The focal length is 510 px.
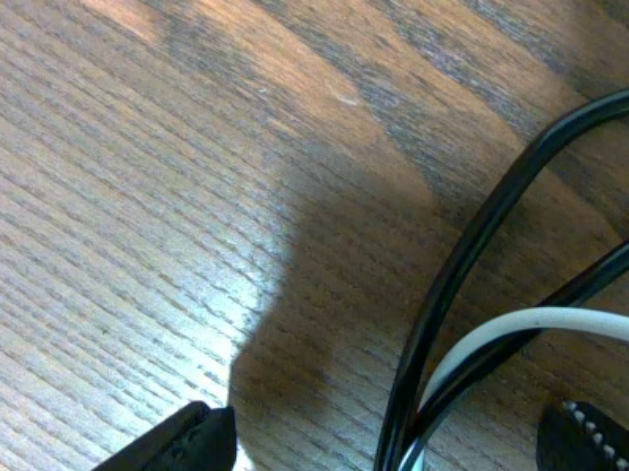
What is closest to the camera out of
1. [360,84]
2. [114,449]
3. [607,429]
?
[607,429]

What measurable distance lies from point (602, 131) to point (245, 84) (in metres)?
0.065

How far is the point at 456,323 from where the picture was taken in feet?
0.305

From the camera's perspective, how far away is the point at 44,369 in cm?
11.5

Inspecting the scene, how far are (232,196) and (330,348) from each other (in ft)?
0.115

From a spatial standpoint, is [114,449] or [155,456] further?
[114,449]

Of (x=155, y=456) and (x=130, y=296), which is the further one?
(x=130, y=296)

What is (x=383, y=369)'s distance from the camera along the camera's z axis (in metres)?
0.097

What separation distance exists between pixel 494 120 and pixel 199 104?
55 mm

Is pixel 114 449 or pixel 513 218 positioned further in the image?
pixel 114 449

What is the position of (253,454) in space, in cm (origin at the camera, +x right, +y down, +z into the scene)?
(-1.2, 4.5, 10.6)

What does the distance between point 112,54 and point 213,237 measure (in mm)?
39

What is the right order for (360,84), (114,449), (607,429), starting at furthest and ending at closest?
(114,449) → (360,84) → (607,429)

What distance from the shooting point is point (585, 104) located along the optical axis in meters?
0.083

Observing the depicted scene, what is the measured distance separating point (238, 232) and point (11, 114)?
5.1 cm

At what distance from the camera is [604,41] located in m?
0.082

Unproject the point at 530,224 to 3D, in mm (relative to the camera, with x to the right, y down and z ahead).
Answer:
(39, -2, 88)

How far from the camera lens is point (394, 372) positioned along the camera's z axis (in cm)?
9.7

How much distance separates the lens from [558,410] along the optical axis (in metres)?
0.083

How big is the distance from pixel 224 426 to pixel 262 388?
0.017 m

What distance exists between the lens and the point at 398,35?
91mm

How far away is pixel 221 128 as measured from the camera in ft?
0.331

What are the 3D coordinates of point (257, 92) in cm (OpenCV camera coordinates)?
(-1.0, -2.7, 9.8)
